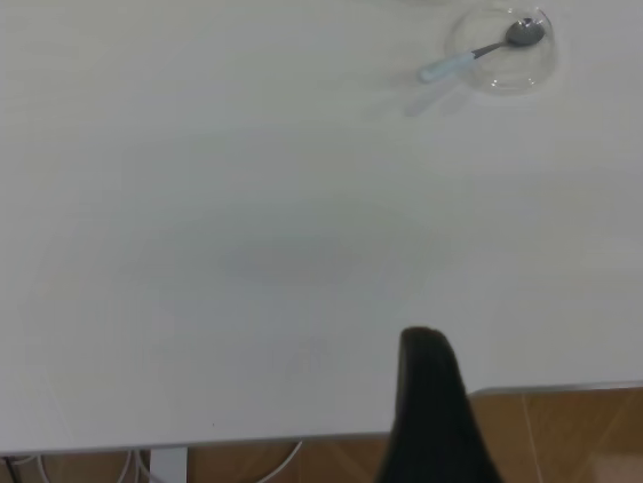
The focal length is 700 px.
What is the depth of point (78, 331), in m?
0.474
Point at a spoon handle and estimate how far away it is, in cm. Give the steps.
Position in the image: (434, 71)
Endpoints: (419, 78), (503, 42)
Size in pixels = sqrt((503 - 419)^2 + (78 - 42)^2) = 91 px
True size: about 7.8 cm
Distance = focal length * true size / size in pixels = 700 * 7.8 / 91 = 60.0 cm
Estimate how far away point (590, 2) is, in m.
0.597
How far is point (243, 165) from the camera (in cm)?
52.9
